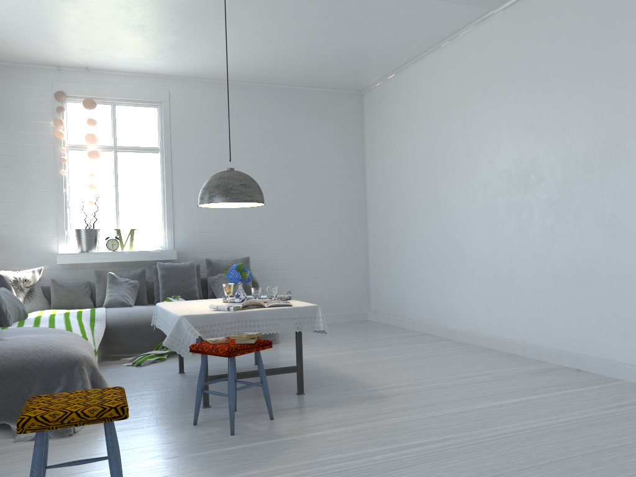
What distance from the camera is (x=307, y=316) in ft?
14.6

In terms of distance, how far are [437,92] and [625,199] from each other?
3060 millimetres

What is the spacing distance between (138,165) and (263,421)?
16.4ft

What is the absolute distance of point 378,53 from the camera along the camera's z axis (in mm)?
7122

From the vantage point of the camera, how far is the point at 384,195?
27.3 ft

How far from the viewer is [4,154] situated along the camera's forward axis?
23.0ft

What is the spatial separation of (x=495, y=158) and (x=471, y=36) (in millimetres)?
1492

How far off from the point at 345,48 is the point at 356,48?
134 mm

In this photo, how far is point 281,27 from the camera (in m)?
6.18

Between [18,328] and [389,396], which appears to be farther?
[18,328]

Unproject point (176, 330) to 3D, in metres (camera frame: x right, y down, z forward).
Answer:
(-1.06, 0.61, 4.12)

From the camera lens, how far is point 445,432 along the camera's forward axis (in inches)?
136

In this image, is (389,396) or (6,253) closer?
(389,396)

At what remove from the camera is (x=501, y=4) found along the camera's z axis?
5775 millimetres

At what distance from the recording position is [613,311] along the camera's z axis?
4684 mm

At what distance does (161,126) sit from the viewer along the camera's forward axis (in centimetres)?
775

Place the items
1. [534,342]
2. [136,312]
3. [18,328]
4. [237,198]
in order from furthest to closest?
[136,312] → [534,342] → [18,328] → [237,198]

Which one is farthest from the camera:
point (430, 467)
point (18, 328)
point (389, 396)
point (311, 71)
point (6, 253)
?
point (311, 71)

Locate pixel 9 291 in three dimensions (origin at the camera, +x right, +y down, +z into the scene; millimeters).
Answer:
(-3114, 434, 5550)

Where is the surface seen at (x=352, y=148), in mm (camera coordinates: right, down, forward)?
(553, -1601, 8839)

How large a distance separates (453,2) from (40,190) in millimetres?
5515

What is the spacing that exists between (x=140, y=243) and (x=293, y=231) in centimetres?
224

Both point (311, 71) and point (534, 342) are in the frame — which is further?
point (311, 71)
